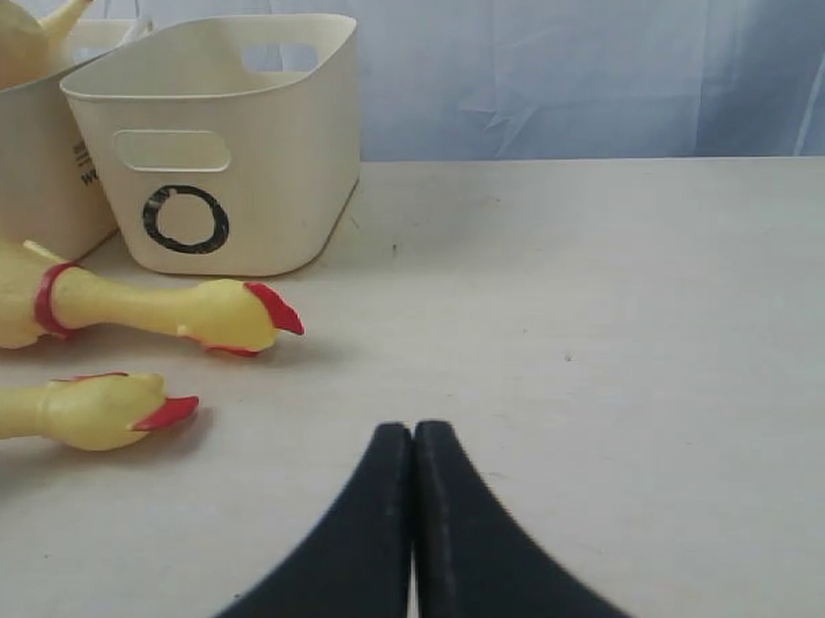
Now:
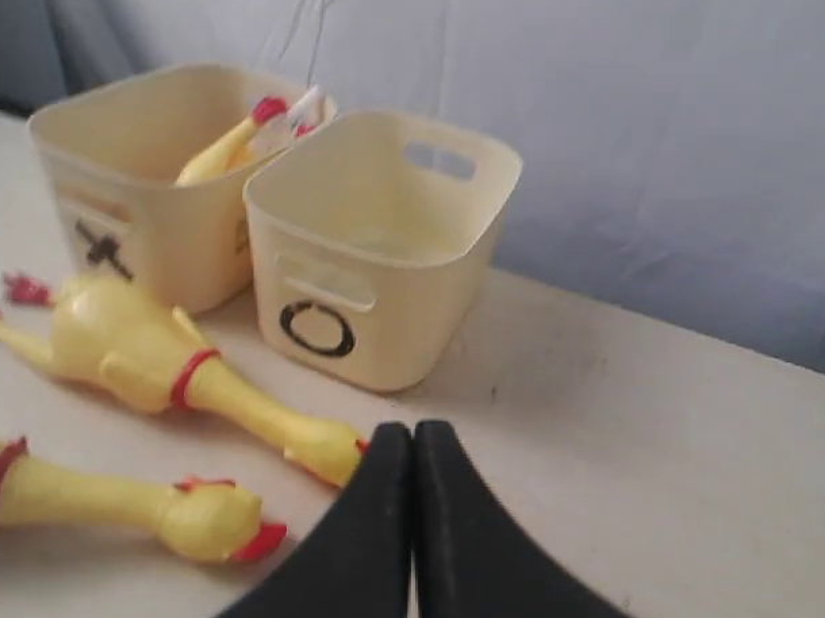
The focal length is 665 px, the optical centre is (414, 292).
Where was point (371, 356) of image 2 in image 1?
[250, 232]
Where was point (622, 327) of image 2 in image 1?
[507, 172]
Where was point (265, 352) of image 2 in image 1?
[143, 275]
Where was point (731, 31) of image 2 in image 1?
out of view
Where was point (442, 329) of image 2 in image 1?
[318, 187]
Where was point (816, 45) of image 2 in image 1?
out of view
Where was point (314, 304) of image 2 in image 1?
[172, 189]
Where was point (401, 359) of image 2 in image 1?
[282, 225]
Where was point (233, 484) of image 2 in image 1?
[125, 374]
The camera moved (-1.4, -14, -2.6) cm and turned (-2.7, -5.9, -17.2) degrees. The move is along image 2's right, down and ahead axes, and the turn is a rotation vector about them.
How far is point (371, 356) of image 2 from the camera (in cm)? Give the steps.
Same point in image 1: (250, 232)
Lens distortion: small
Corrected for the turn = (250, 232) rotated by (2.7, 5.9, 17.2) degrees = (348, 167)
Disparity in y = 167 - 356 = -189 px
Pixels from centre = 167 - 292 = -125 px
Depth = (focal length · move down - pixels from centre · move ahead) / disparity = (665 · (-14) - (-125) · (-2.6)) / (-189) = (-9310 - 325) / (-189) = -9635 / (-189) = 51.0 cm
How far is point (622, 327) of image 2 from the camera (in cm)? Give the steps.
Same point in image 1: (507, 172)
Lens distortion: small
Corrected for the turn = (507, 172) rotated by (2.7, 5.9, 17.2) degrees = (616, 181)
Disparity in y = 181 - 327 = -146 px
Pixels from centre = 181 - 292 = -111 px
Depth = (focal length · move down - pixels from centre · move ahead) / disparity = (665 · (-14) - (-111) · (-2.6)) / (-146) = (-9310 - 288.6) / (-146) = -9598.6 / (-146) = 65.7 cm
